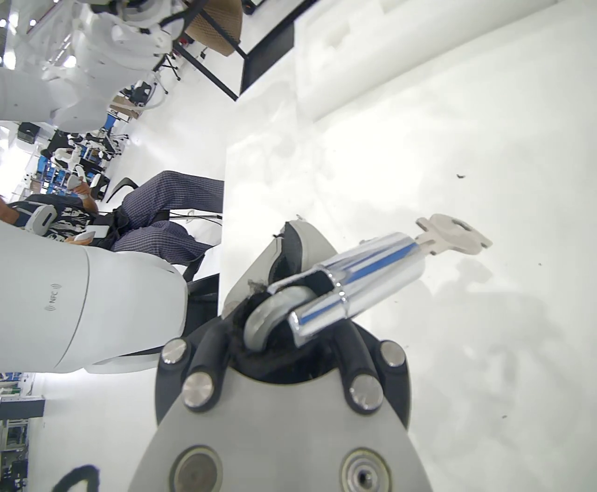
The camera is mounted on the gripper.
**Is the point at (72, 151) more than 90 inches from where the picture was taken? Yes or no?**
Yes

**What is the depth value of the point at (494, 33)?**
199 millimeters

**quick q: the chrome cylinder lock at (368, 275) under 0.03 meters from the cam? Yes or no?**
No

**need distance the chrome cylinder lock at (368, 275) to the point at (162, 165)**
3199 millimeters

